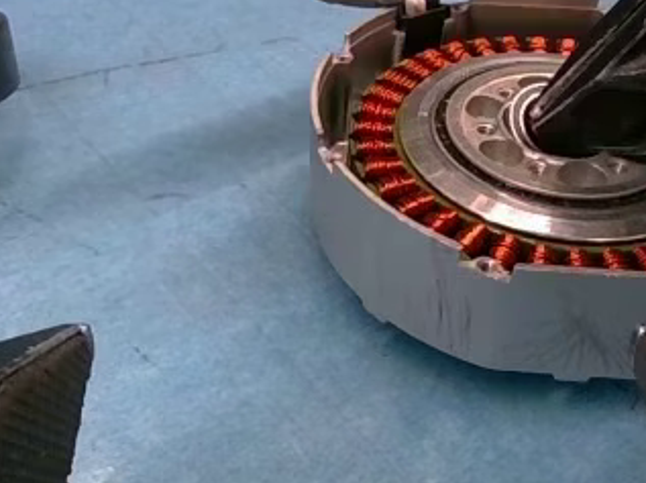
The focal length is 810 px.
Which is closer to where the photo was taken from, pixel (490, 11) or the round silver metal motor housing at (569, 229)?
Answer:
round silver metal motor housing at (569, 229)
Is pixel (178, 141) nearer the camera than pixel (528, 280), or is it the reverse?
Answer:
pixel (528, 280)
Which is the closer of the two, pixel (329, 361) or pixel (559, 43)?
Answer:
pixel (329, 361)
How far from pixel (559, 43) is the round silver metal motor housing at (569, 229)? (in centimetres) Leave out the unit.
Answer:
6.5
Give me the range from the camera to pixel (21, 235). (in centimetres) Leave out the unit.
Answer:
16.9
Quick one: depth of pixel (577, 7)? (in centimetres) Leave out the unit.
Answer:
18.4
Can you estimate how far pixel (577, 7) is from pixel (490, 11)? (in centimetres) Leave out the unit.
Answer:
1.9
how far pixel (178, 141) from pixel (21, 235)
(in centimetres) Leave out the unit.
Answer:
4.6
